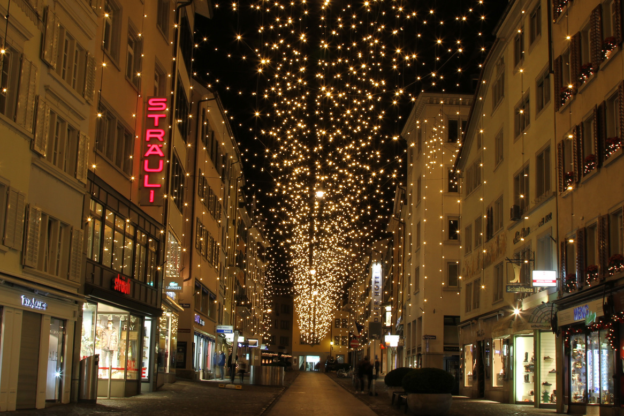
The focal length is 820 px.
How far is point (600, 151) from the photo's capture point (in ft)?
74.1

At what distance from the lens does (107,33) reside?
27398mm

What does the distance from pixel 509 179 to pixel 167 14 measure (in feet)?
53.2

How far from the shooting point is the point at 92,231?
26038mm

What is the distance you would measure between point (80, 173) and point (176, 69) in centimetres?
1287

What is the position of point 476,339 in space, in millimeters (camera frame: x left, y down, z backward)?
(-8060, 6449, -40043)

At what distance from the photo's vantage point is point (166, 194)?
34.2 metres

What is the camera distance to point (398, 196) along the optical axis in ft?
240

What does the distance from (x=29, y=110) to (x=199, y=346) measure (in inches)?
1324

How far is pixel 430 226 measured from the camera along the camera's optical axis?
51.8 meters

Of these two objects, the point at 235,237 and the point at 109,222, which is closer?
the point at 109,222

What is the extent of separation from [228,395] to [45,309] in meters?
11.7

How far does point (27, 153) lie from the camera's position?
2064 cm

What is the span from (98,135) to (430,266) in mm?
29503

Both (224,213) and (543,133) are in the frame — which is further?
(224,213)

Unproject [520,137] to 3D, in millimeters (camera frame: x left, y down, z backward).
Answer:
(-8288, -2787, -32534)

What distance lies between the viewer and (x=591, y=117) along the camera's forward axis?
78.1ft

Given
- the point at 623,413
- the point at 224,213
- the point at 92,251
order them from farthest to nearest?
the point at 224,213 → the point at 92,251 → the point at 623,413

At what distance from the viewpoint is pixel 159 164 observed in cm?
3059

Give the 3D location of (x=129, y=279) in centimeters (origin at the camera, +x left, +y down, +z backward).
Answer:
(671, 261, -2996)

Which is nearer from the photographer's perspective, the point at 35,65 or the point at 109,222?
the point at 35,65

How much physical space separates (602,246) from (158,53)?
1965 centimetres

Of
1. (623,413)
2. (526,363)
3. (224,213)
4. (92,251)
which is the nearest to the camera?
(623,413)
